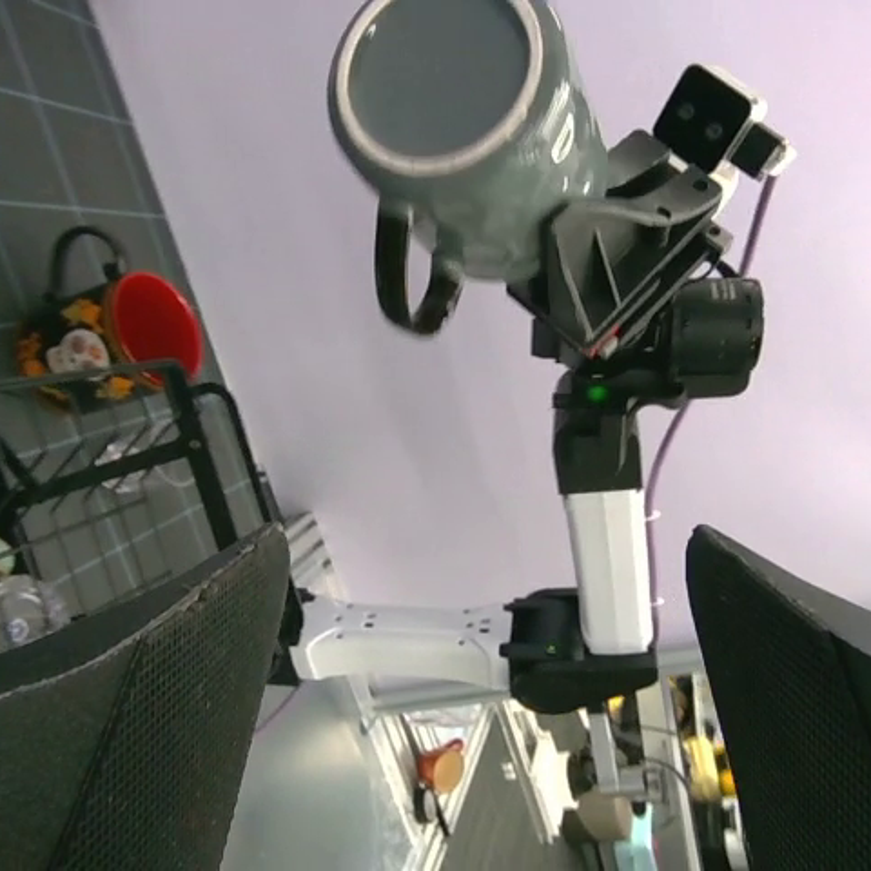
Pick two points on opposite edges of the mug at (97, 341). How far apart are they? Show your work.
Physical span ≈ 13.8 cm
Edge pixels: (52, 398), (153, 275)
Span in the image = √((153 − 52)² + (398 − 275)²) = 159 px
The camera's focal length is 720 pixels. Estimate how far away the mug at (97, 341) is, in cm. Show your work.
Distance from the camera = focal length × physical span ÷ span in the image = 720 × 13.8 ÷ 159 = 62.5 cm
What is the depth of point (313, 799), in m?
0.85
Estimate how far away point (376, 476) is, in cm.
95.7
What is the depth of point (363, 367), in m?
0.92
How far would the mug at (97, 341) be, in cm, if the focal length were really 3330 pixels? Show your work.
Distance from the camera = focal length × physical span ÷ span in the image = 3330 × 13.8 ÷ 159 = 289.0 cm
